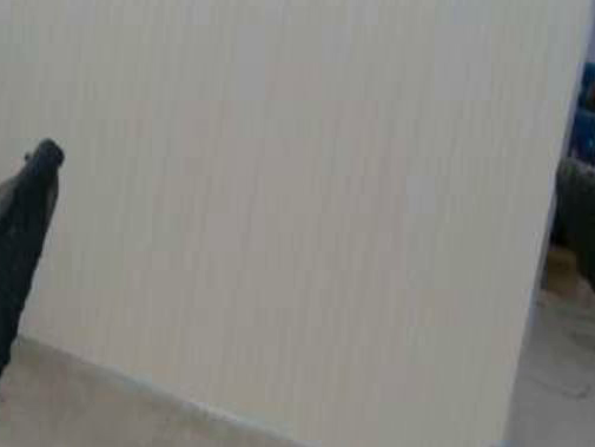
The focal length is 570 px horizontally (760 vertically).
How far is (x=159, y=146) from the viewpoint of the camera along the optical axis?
3.750 ft

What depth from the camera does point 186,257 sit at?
45.73 inches

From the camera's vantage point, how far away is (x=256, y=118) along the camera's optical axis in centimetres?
112.4

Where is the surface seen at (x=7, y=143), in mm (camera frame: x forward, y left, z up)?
(1164, 609, 126)

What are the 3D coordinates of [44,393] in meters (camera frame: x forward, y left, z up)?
(1.053, 0.472, -0.237)

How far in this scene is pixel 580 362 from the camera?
244.1 centimetres

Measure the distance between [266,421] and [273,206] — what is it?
1.080ft

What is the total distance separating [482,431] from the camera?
114.6 centimetres

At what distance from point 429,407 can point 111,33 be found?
843 mm

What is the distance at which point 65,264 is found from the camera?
118.2 centimetres

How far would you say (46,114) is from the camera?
115.2cm

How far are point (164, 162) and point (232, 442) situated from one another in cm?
43.5

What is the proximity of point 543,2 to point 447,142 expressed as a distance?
257 mm

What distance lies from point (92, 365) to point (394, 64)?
77.2 cm

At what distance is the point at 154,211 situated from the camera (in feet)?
3.795

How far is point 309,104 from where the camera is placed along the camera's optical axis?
3.654 feet

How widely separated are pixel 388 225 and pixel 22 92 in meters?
0.773

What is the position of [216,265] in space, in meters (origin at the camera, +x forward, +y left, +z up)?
(1.158, 0.166, -0.064)
